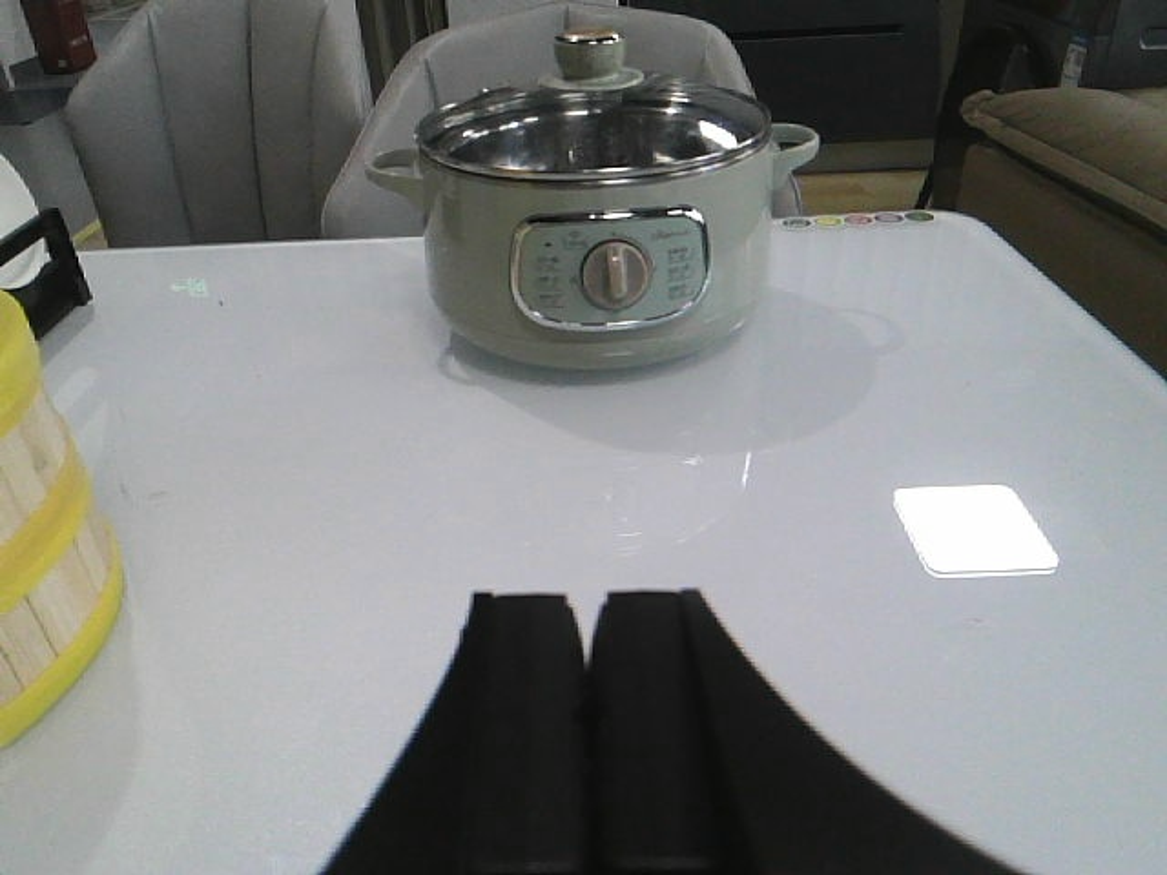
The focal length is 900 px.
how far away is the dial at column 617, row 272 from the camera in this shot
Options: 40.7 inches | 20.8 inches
20.8 inches
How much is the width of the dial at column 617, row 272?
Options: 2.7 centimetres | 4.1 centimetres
4.1 centimetres
